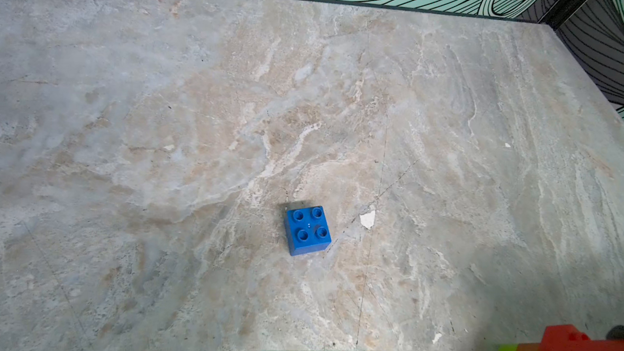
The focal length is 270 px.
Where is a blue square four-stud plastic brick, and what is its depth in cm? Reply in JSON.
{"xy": [308, 232], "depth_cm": 21.8}
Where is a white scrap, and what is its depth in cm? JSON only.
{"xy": [366, 218], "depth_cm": 26.1}
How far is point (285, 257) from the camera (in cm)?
22.6
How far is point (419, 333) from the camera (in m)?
0.229
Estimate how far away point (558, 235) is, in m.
0.318
